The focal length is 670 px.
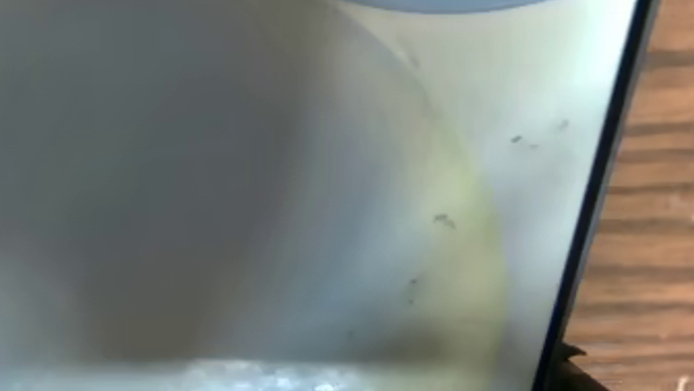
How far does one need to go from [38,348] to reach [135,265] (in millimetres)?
18

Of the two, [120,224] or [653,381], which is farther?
[653,381]

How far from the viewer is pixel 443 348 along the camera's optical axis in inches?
3.60

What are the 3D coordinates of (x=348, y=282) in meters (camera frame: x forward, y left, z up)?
(0.084, 0.000, -0.011)

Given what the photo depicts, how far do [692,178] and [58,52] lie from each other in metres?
0.080

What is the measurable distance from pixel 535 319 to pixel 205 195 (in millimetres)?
45

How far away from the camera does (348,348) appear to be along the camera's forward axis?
3.51 inches

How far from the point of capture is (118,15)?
0.213 ft

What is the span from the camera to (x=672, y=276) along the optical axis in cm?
10.1

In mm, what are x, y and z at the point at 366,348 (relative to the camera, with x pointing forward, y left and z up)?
(90, -2, -20)

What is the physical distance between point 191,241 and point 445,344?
0.036 m

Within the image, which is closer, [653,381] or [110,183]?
[110,183]

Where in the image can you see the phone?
(286, 141)

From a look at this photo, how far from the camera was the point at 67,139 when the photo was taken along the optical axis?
7.0 cm

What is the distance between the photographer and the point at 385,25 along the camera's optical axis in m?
0.070

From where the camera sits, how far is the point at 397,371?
3.62 inches

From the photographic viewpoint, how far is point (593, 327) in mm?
103
